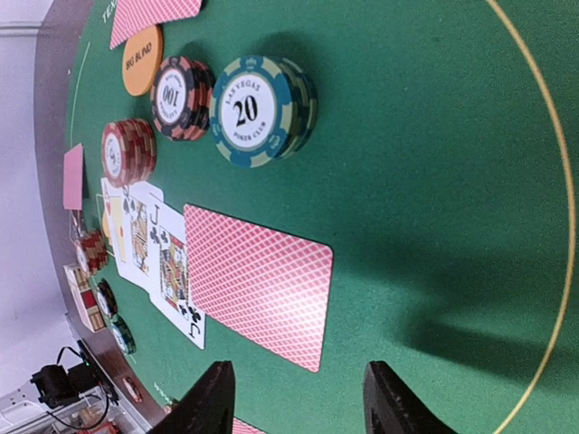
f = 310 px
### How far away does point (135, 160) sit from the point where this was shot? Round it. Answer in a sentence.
From where the picture was taken, point (135, 160) is about 0.15 m away.

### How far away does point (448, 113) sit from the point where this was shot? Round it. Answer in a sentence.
From where the picture was taken, point (448, 113) is about 0.08 m away.

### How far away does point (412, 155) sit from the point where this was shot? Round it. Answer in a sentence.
From where the picture was taken, point (412, 155) is about 0.08 m away.

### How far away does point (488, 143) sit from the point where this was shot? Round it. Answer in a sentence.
From where the picture was taken, point (488, 143) is about 0.07 m away.

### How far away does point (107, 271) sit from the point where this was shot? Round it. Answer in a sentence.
From where the picture was taken, point (107, 271) is about 0.27 m away.

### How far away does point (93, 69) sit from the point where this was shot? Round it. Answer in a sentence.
From where the picture was taken, point (93, 69) is about 0.21 m away.

